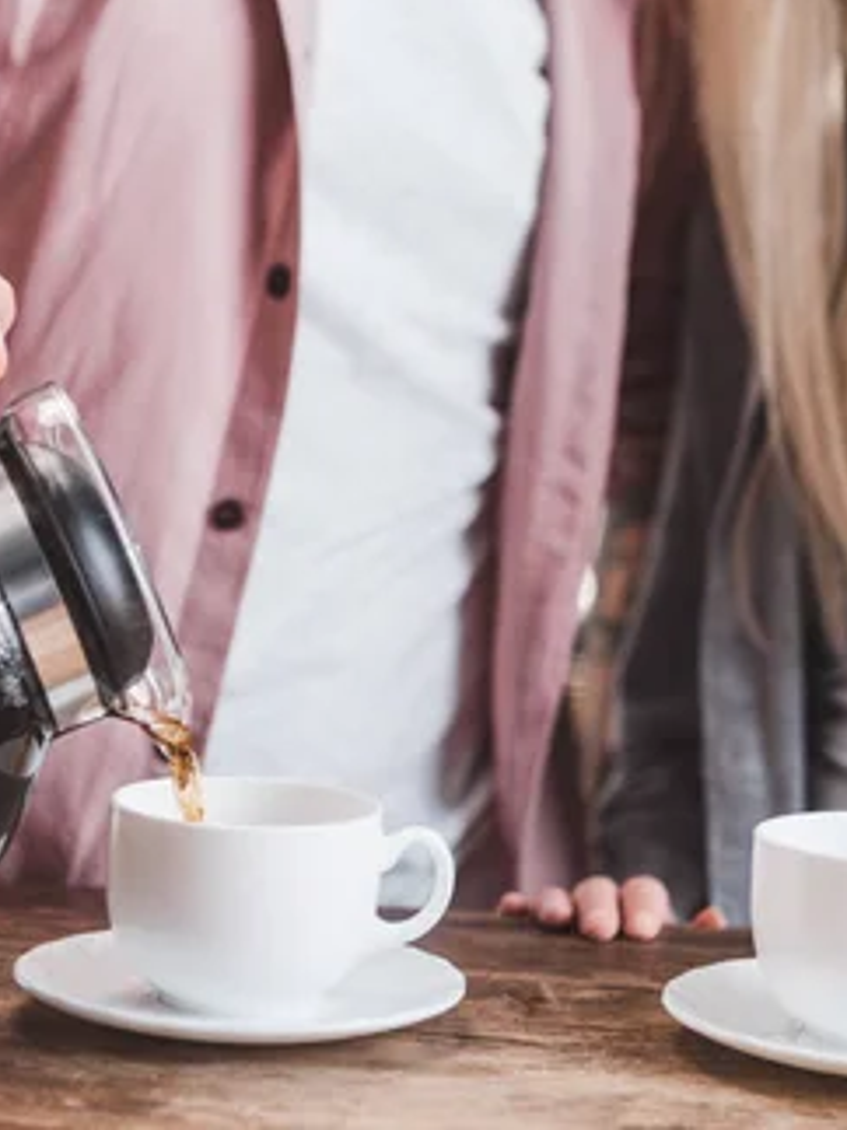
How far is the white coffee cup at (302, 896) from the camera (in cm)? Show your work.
Edge pixels: (108, 892), (454, 892)
Physical size ≈ 13.5 cm
Size in pixels = 454 − 108 = 346 px
Focal length ≈ 2400 px
Depth = focal length × physical size ÷ size in pixels = 2400 × 13.5 ÷ 346 = 93.6 cm
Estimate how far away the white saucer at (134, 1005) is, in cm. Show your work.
Edge pixels: (10, 973), (462, 999)
Physical size ≈ 18.3 cm
Size in pixels = √((462 − 10)² + (999 − 973)²) = 453 px
Depth = focal length × physical size ÷ size in pixels = 2400 × 18.3 ÷ 453 = 97.0 cm
